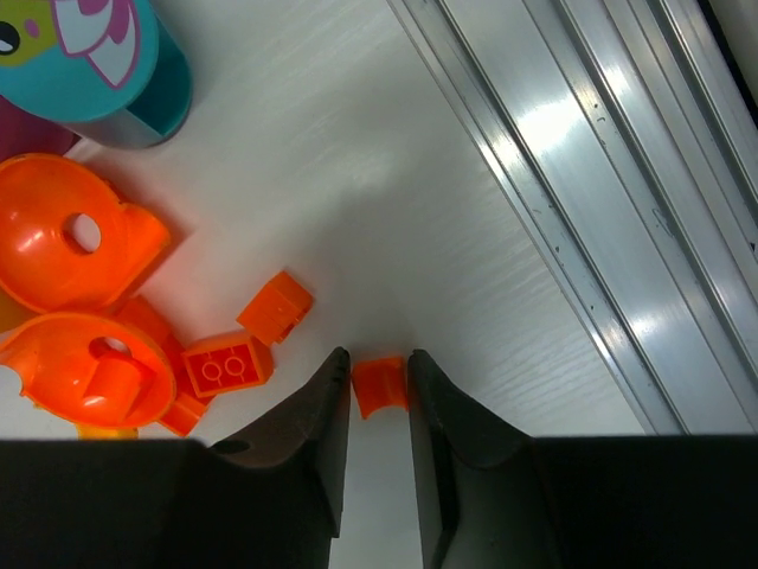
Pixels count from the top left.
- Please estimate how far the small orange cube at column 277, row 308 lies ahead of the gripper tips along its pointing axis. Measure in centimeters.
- About 0.6 cm
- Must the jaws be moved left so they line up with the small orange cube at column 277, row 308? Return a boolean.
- True
